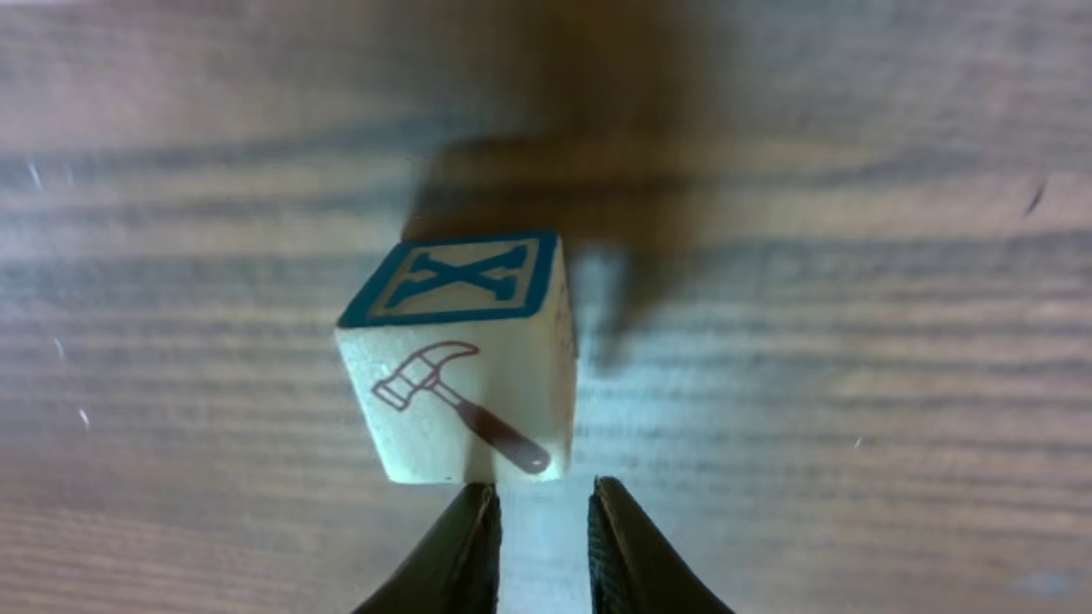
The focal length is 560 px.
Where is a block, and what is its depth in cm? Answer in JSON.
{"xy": [456, 348], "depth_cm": 7.5}
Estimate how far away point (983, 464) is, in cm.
11.3
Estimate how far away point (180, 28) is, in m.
0.09
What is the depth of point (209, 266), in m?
0.11
